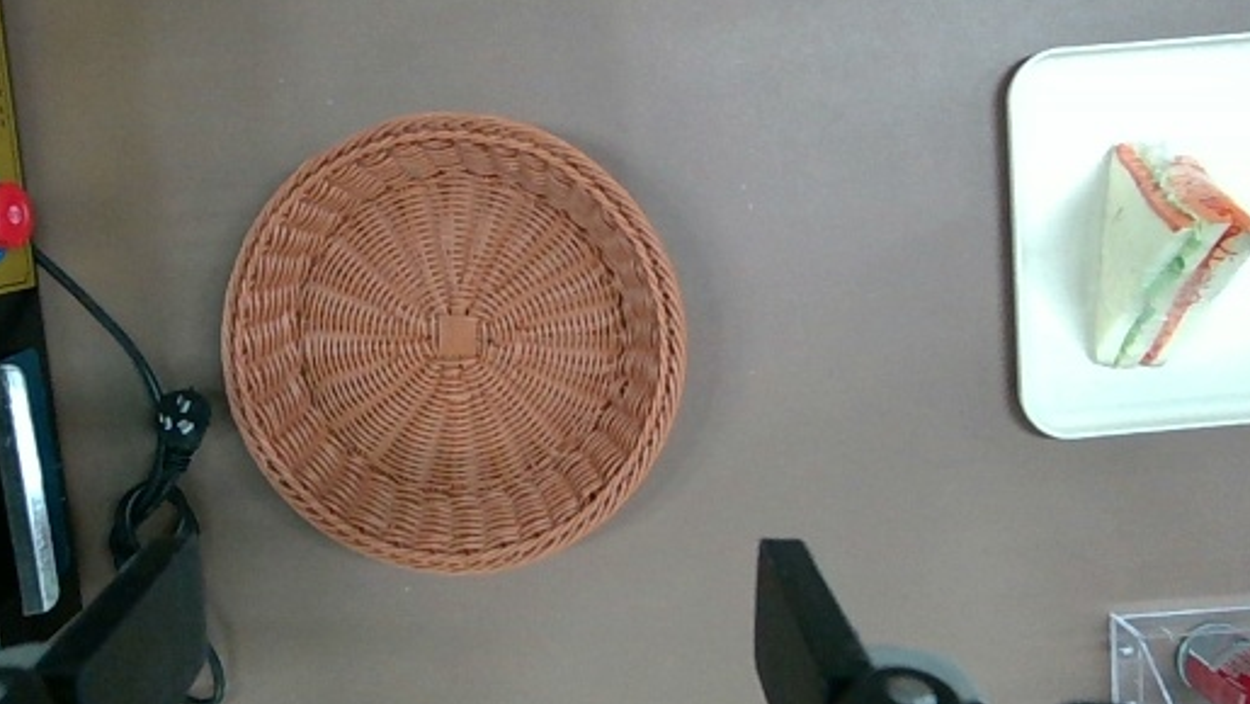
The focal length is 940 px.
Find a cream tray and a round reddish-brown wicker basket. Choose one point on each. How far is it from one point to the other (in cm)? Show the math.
Cream tray: at (1061, 214), depth: about 63.6 cm
Round reddish-brown wicker basket: at (457, 343), depth: about 63.0 cm
Gap across the image: about 41.8 cm
Depth gap = 63.6 - 63.0 = 0.6 cm
Straight-line distance = sqrt(gap across the image^2 + depth gap^2) = sqrt(41.8^2 + 0.6^2) = 41.8 cm
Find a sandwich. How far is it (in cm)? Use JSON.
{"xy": [1163, 251], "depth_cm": 55.7}
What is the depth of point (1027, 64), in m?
0.625
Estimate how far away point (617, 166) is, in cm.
63.8
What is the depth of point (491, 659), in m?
0.667
